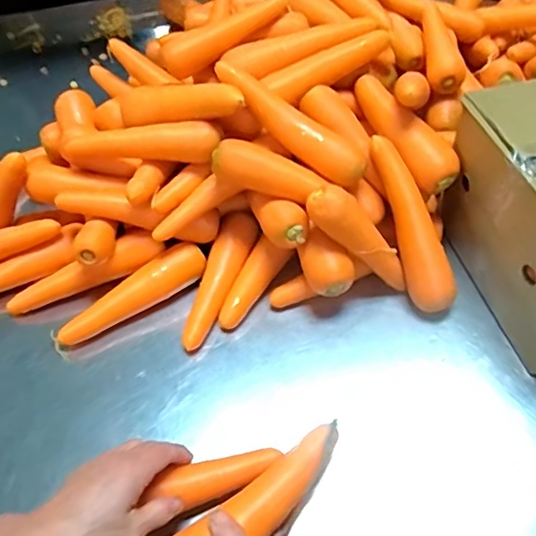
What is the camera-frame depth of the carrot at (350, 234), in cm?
58.0
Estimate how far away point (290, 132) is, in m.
0.57
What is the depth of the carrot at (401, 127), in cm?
64.2
